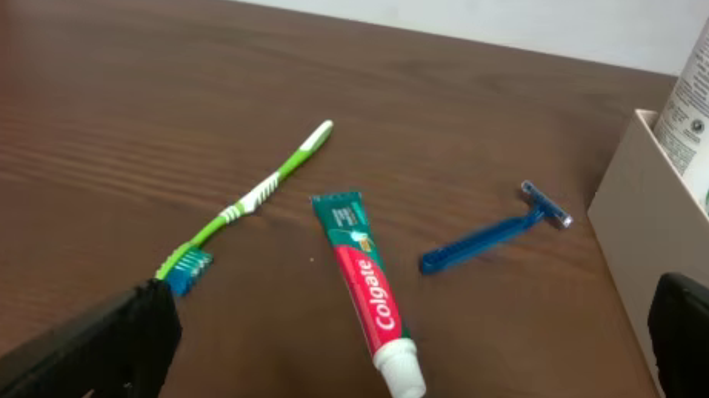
(1) L/R offset to the toothbrush at [188, 262] from the tips?
A: 11.9 centimeters to the left B: 11.9 centimeters to the right
Solution: A: 11.9 centimeters to the left
(2) Operator question: is the toothpaste at [339, 208] to the gripper's left in this view?
A: No B: Yes
Solution: B: Yes
(3) Forward distance along the gripper's axis, fingertips to the toothbrush at [188, 262]?
A: 4.9 centimeters B: 10.1 centimeters C: 7.0 centimeters D: 14.4 centimeters
Solution: D: 14.4 centimeters
(4) How far does the arm still need to advance before the fingertips are even with the toothpaste at [339, 208]?
A: 19.6 centimeters B: 40.5 centimeters C: 9.5 centimeters
Solution: A: 19.6 centimeters
(5) How far ahead of the fingertips, along the gripper's axis, is the blue razor at [475, 245]?
A: 18.5 centimeters B: 11.7 centimeters
Solution: A: 18.5 centimeters
(6) How far apart sideways are the gripper tips and the blue razor at [475, 245], and in what direction?
A: 4.7 centimeters to the right B: 4.7 centimeters to the left
Solution: A: 4.7 centimeters to the right
